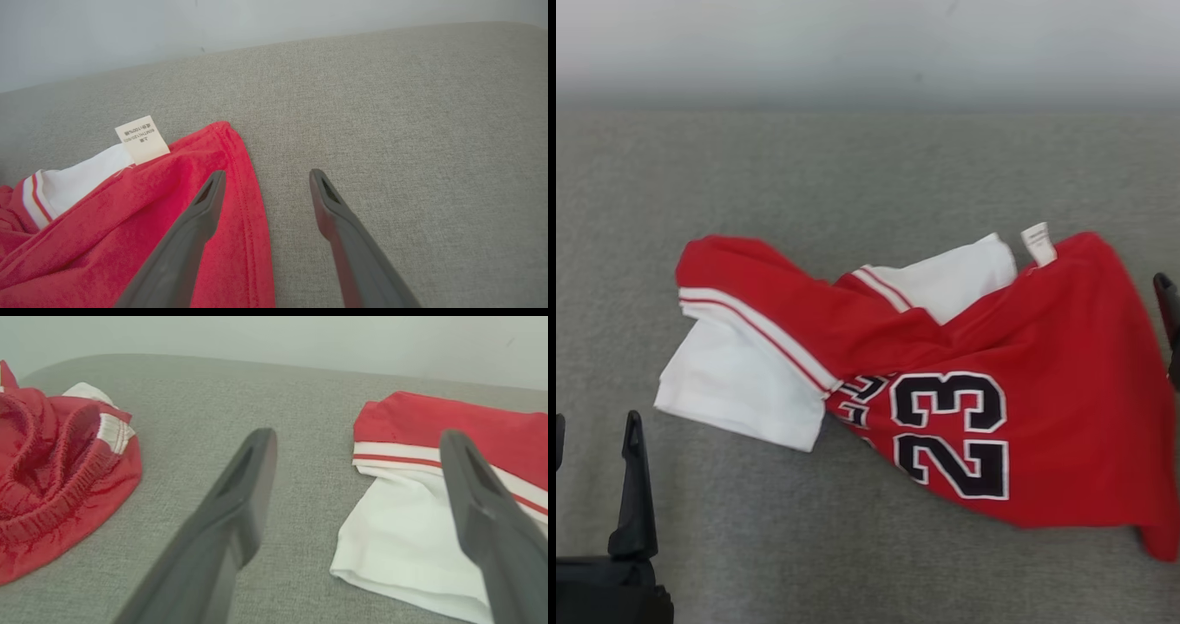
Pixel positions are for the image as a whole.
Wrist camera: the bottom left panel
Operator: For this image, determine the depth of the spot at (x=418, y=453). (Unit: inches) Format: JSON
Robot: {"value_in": 10.3}
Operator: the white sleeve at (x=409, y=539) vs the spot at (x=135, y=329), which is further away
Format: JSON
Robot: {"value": "spot at (x=135, y=329)"}
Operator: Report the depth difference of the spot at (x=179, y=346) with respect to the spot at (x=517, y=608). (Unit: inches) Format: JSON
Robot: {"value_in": 23.3}
